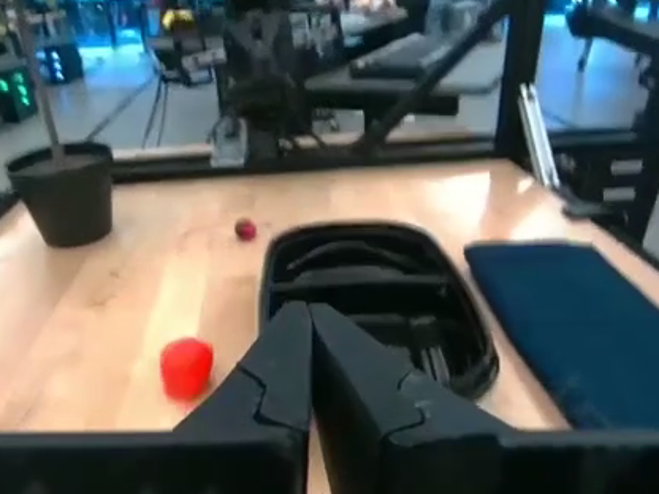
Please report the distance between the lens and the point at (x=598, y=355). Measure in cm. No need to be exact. Approx. 39 centimetres.
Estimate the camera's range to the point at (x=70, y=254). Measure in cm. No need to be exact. Approx. 55 centimetres.
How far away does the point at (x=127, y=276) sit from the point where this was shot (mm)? Approx. 510 millimetres.
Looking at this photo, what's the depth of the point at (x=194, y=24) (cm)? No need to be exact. Approx. 53 centimetres.
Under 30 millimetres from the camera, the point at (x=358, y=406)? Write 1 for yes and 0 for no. 0
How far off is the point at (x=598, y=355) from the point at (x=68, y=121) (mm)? Approx. 4374 millimetres.
